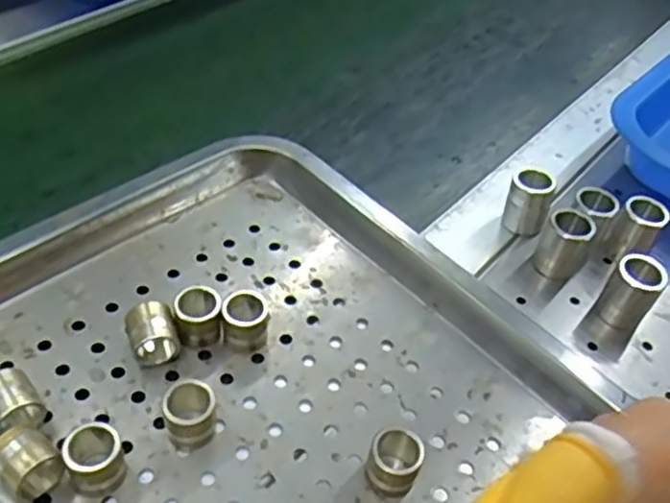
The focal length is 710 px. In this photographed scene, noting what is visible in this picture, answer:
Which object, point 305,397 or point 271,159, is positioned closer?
point 305,397

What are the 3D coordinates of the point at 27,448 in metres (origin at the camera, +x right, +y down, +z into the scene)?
(-0.112, 0.072, 0.257)

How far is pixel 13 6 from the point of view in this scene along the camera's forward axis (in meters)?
0.526

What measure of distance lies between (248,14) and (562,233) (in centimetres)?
32.5

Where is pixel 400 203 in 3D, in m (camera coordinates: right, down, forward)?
(0.037, -0.027, 0.404)

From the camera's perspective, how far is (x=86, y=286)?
1.080 feet

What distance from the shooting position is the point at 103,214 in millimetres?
345

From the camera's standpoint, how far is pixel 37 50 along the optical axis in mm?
491

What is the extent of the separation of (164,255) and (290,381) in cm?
9.4

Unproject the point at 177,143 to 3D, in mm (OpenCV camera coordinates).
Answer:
(-94, -65, 423)

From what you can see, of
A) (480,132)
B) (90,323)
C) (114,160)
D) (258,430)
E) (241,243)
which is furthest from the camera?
(480,132)

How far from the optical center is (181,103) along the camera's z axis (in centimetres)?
45.8

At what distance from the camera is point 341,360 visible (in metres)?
0.318

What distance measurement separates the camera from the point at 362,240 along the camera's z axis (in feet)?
1.189

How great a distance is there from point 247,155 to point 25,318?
0.461ft

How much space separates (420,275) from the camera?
343 millimetres

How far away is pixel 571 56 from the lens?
562 millimetres

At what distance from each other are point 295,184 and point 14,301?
0.494 ft

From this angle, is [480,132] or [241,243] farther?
[480,132]

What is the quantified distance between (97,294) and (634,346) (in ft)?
0.840

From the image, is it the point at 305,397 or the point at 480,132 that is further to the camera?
the point at 480,132

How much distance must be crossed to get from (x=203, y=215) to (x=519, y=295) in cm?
16.8

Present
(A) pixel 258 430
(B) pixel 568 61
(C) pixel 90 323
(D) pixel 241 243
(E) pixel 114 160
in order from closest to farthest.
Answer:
(A) pixel 258 430
(C) pixel 90 323
(D) pixel 241 243
(E) pixel 114 160
(B) pixel 568 61
